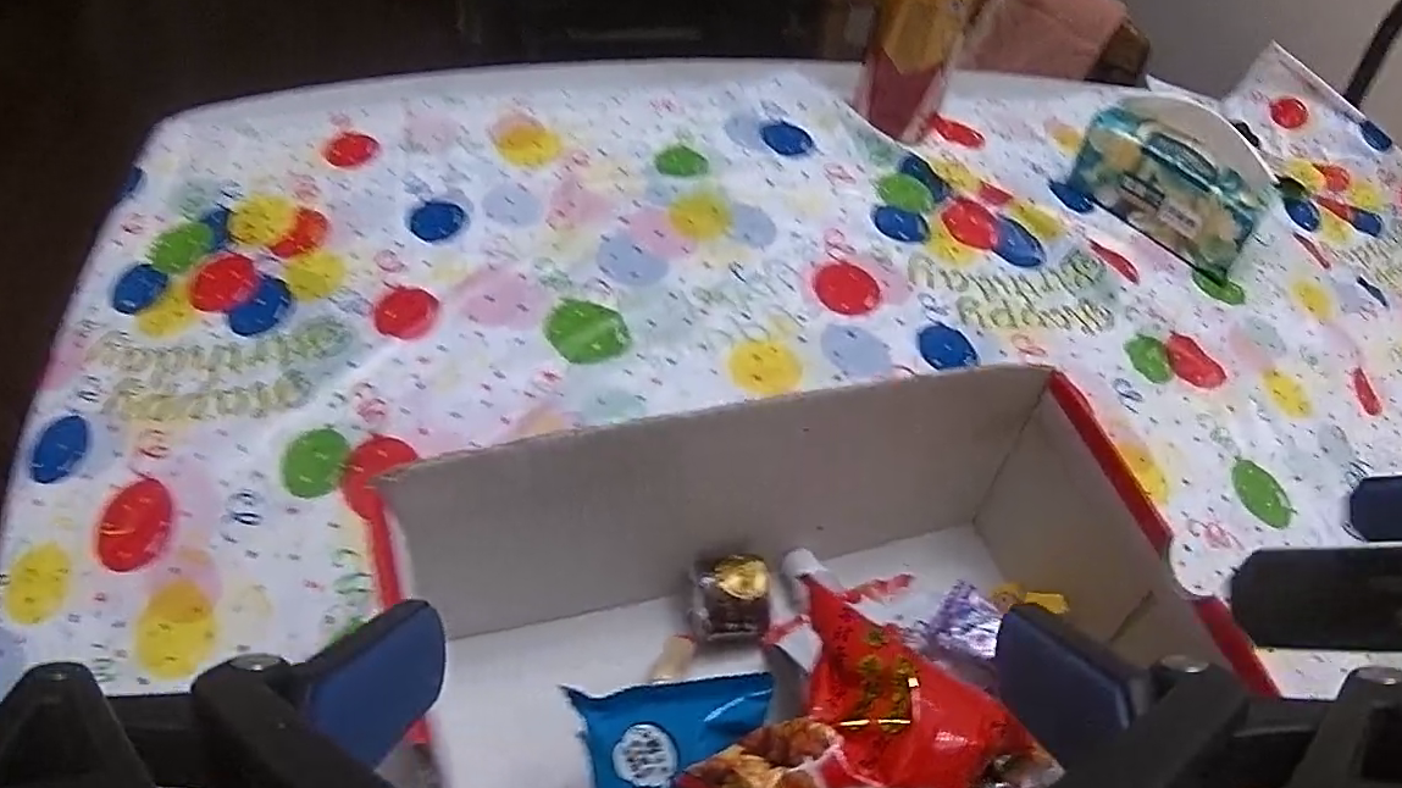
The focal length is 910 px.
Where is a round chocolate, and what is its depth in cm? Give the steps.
Pixel: (731, 593)
Edges: (727, 647), (732, 553)
Apparent size = √((732 − 727)² + (647 − 553)²) = 94 px
True size ≈ 3.9 cm
Depth = focal length × true size ÷ apparent size = 910 × 3.9 ÷ 94 = 37.8 cm
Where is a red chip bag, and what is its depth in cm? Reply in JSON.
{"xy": [873, 698], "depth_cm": 26.4}
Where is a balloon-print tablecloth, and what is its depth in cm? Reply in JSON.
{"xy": [621, 253], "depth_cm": 54.9}
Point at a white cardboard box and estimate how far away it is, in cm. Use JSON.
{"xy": [694, 497], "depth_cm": 34.7}
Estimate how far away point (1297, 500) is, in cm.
49.0
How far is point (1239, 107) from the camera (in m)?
0.871
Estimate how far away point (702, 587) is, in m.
0.363
